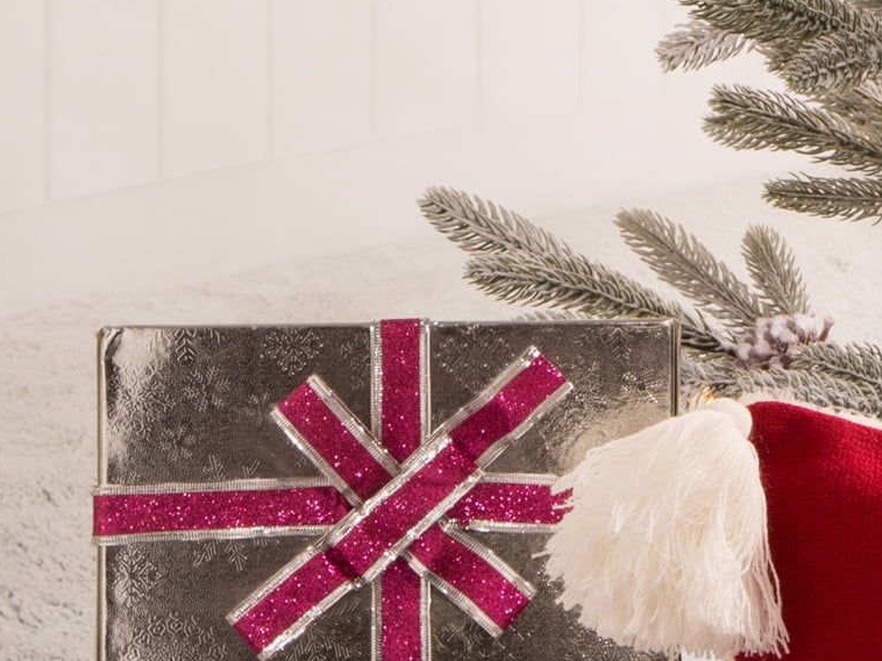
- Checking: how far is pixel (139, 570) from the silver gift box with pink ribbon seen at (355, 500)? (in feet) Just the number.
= 0.4
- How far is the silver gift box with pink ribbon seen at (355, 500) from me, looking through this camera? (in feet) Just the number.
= 7.2
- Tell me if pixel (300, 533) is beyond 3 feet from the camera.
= yes
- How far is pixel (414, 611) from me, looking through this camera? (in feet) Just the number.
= 7.2
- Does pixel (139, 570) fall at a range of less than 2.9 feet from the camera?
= no
